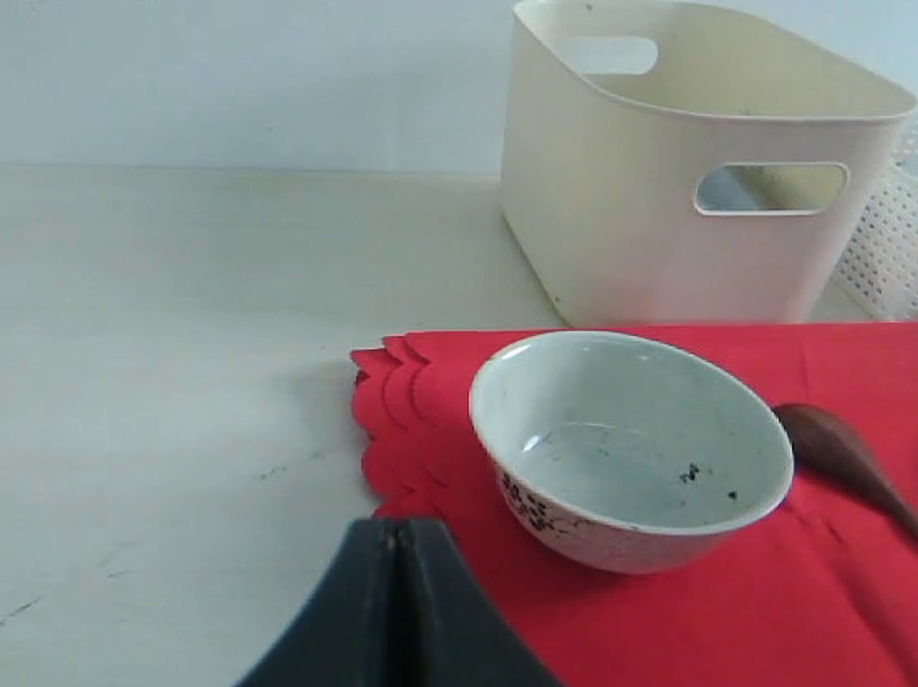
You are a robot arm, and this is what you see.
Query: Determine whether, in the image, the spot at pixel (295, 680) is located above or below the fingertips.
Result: Below.
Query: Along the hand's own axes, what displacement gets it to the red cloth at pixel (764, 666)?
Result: Right 12.7 centimeters, down 12.9 centimeters and forward 13.0 centimeters.
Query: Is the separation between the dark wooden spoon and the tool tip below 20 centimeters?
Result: No.
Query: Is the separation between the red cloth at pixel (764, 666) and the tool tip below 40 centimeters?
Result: Yes.
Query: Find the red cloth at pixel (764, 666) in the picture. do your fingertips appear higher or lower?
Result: Higher.
